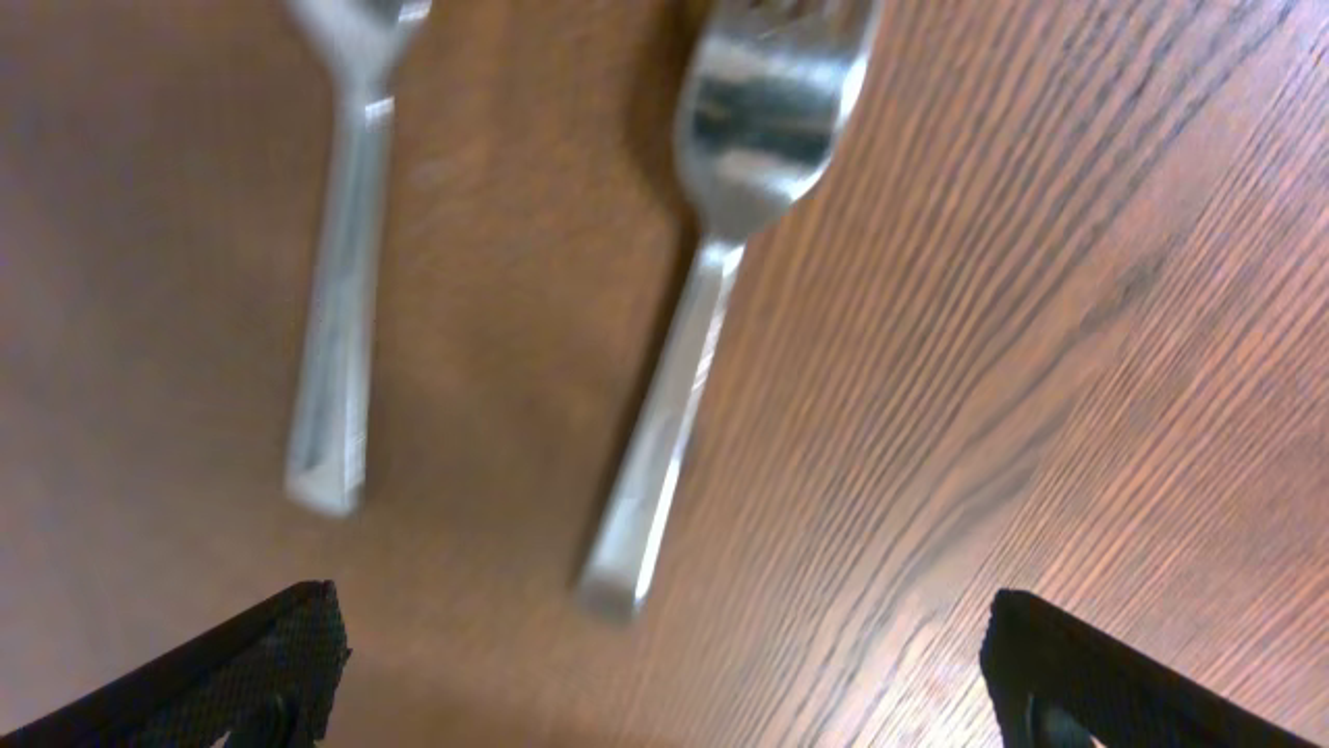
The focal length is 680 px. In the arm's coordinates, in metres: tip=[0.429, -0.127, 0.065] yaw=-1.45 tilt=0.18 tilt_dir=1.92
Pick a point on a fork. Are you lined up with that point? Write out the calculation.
Fork: at (773, 84)
Spot straight below the gripper: (712, 386)
Gap right in the picture: about 0.010 m
Gap up in the picture: about 0.066 m
Picture right, in the arm's axes = (cos(yaw), sin(yaw)) = (cos(-1.45), sin(-1.45)) = (0.121, -0.993)
Picture up, in the arm's axes = (-sin(yaw), cos(yaw)) = (0.993, 0.121)
Move = gap right * picture right + gap up * picture up = 0.010 * (0.121, -0.993) + 0.066 * (0.993, 0.121) = (0.067, -0.002) m
Target = tip + move = (0.429, -0.127) + (0.067, -0.002) = (0.496, -0.129) m
Length of the move = sqrt(0.067^2 + (-0.002)^2) = 0.067 m
Lined up (within 0.02 m)? 0.067 >= 0.02, so no
